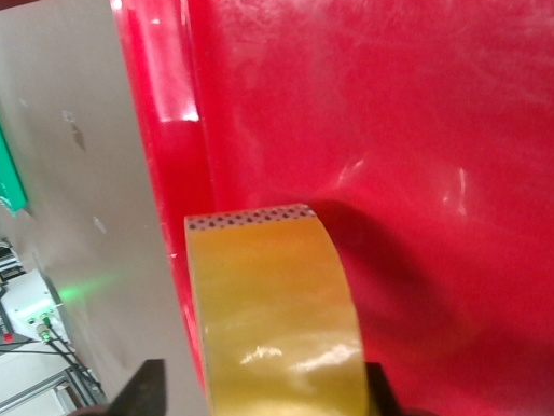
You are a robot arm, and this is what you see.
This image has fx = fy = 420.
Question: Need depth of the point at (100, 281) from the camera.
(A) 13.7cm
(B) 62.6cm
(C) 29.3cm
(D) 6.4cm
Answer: (B) 62.6cm

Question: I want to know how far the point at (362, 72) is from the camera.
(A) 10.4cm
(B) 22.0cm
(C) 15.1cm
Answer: (C) 15.1cm

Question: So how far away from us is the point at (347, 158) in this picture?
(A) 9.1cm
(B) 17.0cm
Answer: (B) 17.0cm

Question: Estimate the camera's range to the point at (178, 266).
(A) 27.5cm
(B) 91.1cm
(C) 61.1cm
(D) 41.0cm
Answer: (A) 27.5cm

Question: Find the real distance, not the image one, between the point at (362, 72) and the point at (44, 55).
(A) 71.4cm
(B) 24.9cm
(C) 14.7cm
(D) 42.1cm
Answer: (D) 42.1cm

